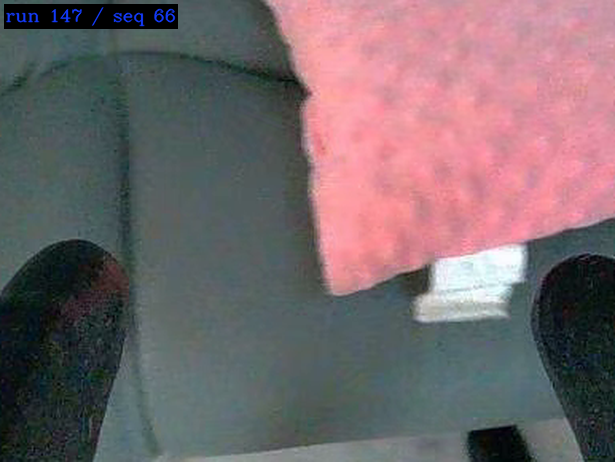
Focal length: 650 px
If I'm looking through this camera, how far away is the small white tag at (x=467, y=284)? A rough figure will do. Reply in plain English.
Roughly 291 mm.
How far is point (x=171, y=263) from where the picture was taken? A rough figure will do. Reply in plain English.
Close to 314 mm.
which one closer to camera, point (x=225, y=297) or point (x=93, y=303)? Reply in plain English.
Point (x=93, y=303) is the nearer one.
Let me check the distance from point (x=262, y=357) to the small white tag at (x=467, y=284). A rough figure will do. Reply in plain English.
It's about 102 mm.
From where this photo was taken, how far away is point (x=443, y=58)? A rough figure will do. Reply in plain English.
296 mm, roughly.
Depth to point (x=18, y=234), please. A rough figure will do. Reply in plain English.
About 311 mm.
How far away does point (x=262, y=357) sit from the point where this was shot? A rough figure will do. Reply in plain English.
Its depth is about 308 mm.
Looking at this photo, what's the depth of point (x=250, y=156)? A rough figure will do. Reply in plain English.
345 mm, roughly.
